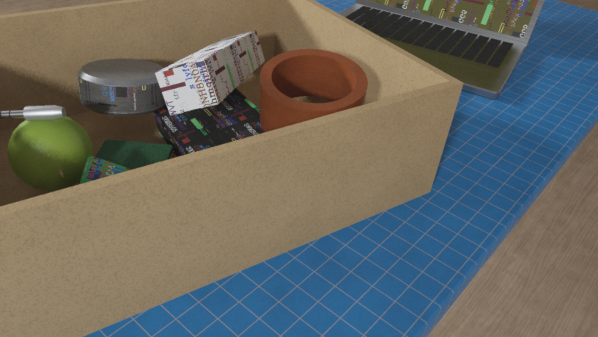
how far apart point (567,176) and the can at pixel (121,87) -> approx. 193.9 cm
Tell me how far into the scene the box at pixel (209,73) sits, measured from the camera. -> approx. 39.8 cm
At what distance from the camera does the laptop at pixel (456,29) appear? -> approx. 83.9 cm
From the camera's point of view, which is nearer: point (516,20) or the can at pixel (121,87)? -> the can at pixel (121,87)
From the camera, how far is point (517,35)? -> approx. 80.7 cm
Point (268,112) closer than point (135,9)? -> yep
